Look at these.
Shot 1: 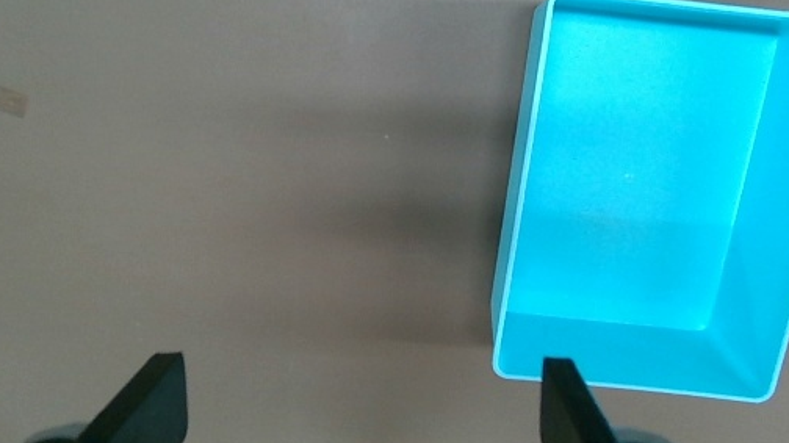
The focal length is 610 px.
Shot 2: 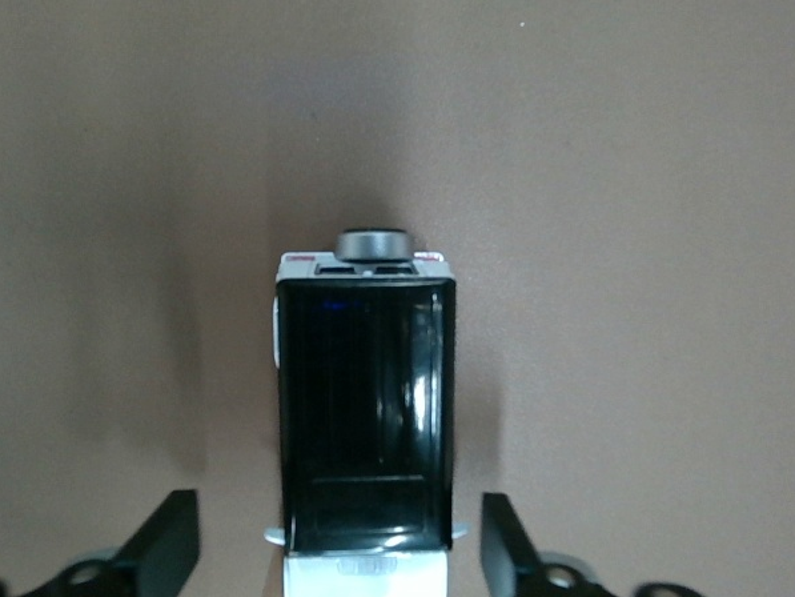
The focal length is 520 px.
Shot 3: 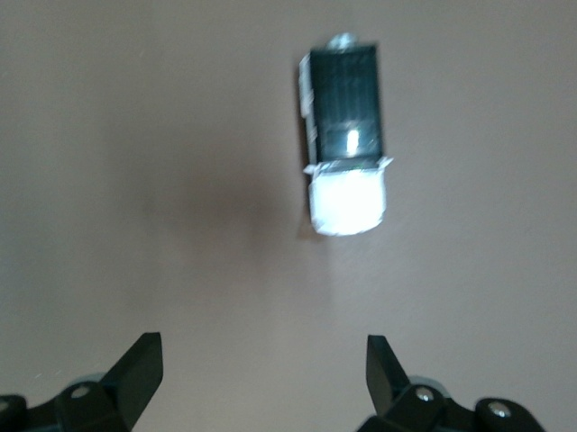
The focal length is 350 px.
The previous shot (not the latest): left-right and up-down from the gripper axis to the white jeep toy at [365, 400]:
right 0.7 cm, up 4.4 cm
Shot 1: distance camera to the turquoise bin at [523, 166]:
47.3 cm
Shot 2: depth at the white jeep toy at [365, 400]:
12.8 cm
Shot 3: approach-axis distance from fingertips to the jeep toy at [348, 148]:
7.0 cm
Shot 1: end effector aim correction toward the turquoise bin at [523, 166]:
right 10.3 cm, up 1.3 cm
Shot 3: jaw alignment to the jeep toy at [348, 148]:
right 4.8 cm, up 9.6 cm
